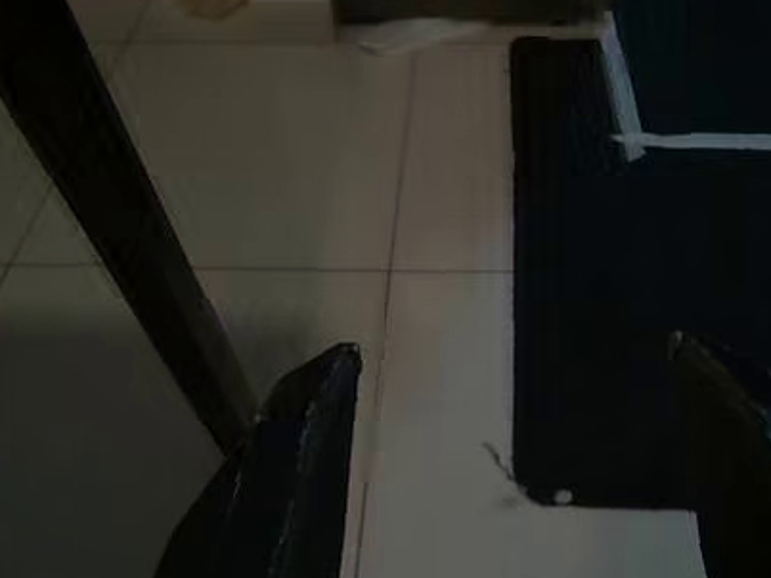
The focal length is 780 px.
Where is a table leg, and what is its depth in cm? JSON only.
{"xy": [52, 87], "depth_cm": 41.4}
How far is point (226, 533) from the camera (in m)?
0.074
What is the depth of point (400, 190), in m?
1.115
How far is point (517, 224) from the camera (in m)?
1.062
